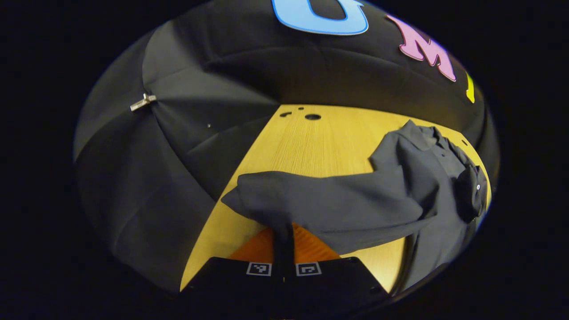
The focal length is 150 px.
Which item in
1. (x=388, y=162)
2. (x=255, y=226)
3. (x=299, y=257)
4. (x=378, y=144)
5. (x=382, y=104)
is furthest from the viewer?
(x=382, y=104)

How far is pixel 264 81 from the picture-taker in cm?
44.1

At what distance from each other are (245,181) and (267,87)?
0.440 meters

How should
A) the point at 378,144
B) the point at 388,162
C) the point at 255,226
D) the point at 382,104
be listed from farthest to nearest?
1. the point at 382,104
2. the point at 378,144
3. the point at 388,162
4. the point at 255,226

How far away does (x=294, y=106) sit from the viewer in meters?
0.549

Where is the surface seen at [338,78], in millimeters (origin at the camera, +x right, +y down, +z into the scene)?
(188, -330, 379)

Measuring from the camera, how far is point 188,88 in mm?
345

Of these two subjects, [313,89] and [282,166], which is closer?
[282,166]

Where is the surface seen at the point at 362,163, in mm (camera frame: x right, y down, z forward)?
(165, -1, 267)

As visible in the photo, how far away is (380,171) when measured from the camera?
8.69 inches

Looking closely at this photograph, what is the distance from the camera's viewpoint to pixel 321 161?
0.933 feet

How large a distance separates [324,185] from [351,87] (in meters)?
0.428

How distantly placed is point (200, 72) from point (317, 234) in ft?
2.031

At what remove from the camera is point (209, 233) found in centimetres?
17.6

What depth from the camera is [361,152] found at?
0.294m

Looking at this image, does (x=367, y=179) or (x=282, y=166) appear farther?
(x=282, y=166)

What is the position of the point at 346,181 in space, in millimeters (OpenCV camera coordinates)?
(103, 32, 212)

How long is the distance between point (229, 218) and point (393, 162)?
1.131 feet

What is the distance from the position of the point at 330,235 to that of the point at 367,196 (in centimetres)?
8.9

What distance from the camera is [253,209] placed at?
18.4 cm

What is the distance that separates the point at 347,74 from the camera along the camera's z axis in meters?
0.351

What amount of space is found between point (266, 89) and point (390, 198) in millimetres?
548

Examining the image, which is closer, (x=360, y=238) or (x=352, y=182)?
(x=360, y=238)
